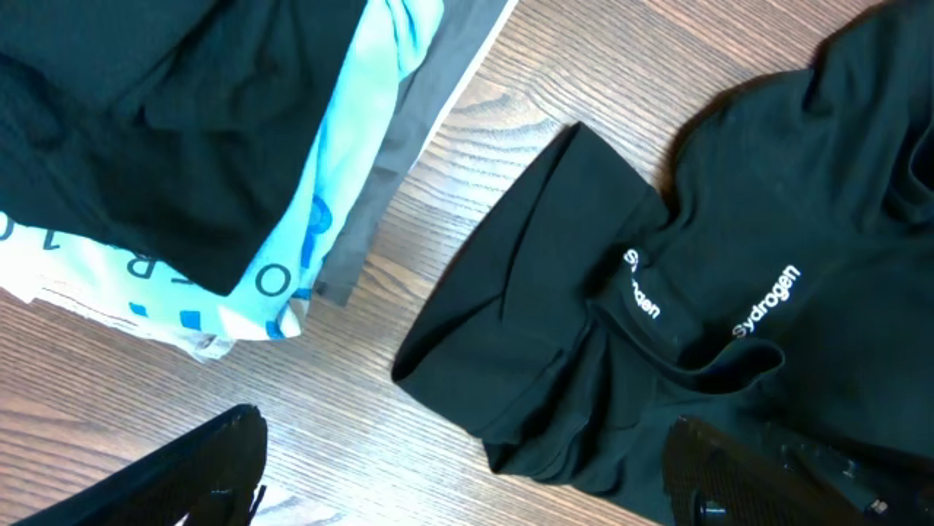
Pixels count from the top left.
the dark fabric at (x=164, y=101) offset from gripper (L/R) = Left by 4.0 inches.
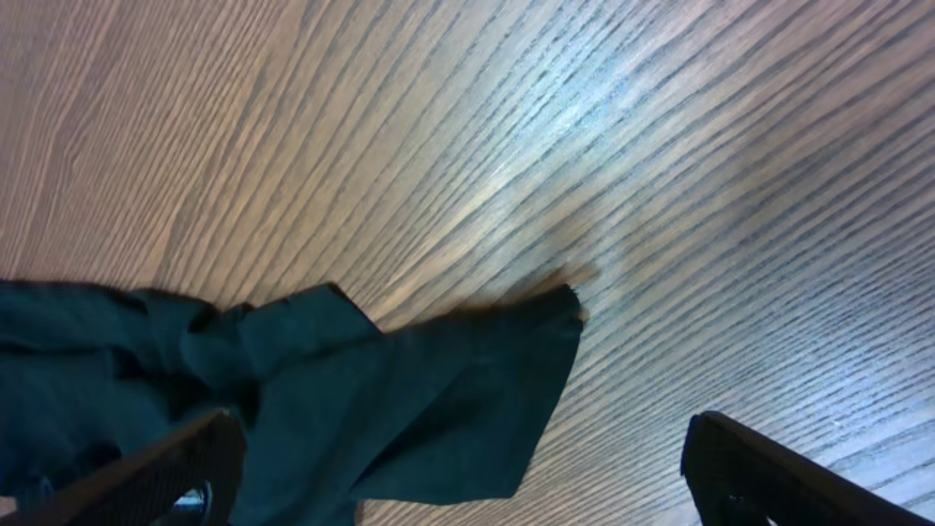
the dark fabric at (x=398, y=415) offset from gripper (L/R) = Left by 1.3 inches.
